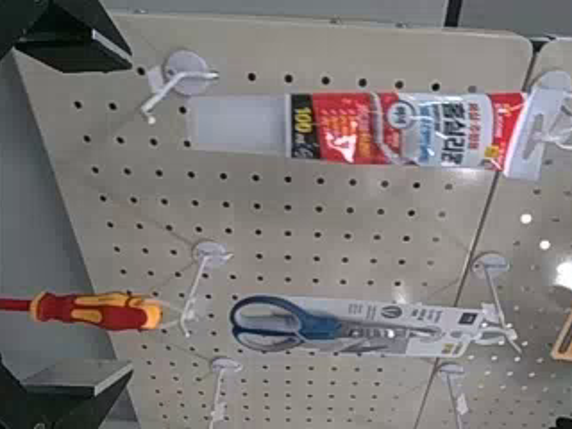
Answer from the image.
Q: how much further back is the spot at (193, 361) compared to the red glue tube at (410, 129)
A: 11.2 in
